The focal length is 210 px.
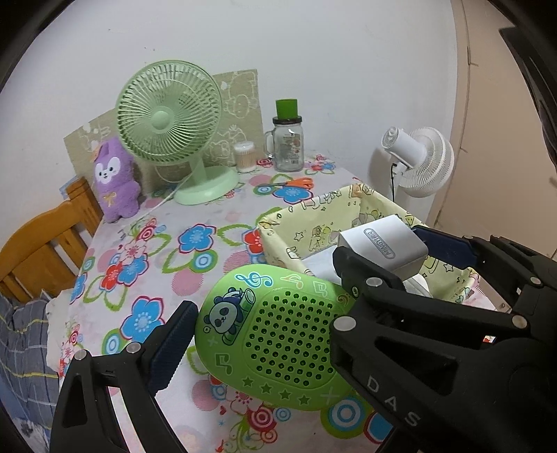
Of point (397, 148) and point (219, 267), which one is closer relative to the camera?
point (219, 267)

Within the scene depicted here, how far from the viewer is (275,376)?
8.8cm

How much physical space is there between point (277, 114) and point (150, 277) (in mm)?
437

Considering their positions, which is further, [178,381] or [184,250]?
[184,250]

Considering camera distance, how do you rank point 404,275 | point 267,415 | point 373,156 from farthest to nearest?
point 373,156 > point 267,415 > point 404,275

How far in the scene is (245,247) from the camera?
0.34 meters

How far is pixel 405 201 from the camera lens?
42.10 inches

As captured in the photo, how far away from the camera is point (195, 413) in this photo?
6.29 inches

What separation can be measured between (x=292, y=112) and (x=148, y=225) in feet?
1.37

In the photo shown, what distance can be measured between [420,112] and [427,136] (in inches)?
10.18

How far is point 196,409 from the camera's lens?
0.16 m

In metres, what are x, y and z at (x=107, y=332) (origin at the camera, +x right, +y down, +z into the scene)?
(-0.264, 0.135, 0.225)

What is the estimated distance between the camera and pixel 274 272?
120 millimetres

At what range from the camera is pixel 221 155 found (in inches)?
22.35

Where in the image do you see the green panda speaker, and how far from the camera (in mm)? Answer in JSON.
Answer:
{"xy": [279, 335], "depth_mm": 99}

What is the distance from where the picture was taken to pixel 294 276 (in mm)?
118

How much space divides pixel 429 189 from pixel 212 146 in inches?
27.99

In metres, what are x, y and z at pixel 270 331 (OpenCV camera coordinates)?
(-0.005, 0.044, 0.100)
